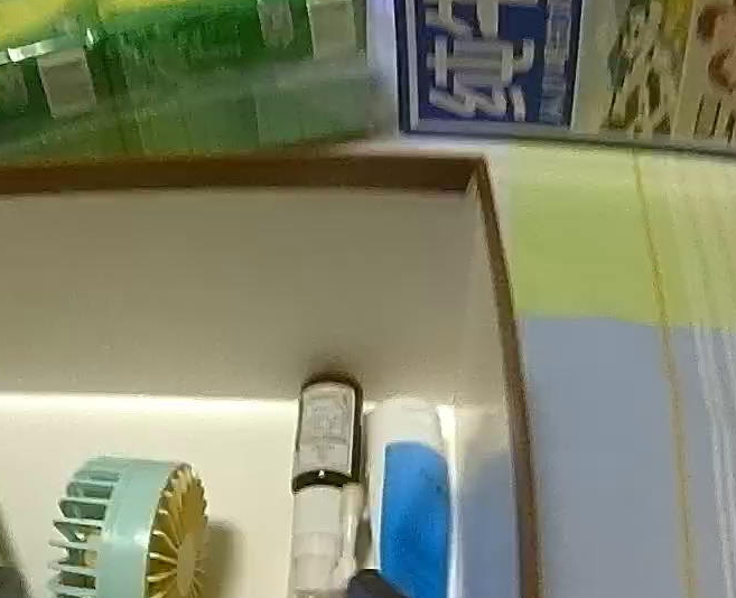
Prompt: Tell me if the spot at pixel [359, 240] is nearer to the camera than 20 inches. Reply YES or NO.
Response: YES.

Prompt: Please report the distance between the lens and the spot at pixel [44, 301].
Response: About 11.5 inches.

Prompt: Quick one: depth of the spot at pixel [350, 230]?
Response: About 10.5 inches.

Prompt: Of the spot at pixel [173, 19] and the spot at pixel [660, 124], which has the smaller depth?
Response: The spot at pixel [173, 19].

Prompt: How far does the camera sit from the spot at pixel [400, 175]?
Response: About 9.9 inches.

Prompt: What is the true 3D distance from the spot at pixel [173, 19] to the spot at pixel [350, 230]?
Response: About 7.0 inches.

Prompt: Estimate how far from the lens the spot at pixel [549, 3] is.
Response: About 15.6 inches.

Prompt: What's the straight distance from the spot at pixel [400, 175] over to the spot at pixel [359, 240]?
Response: About 1.1 inches.

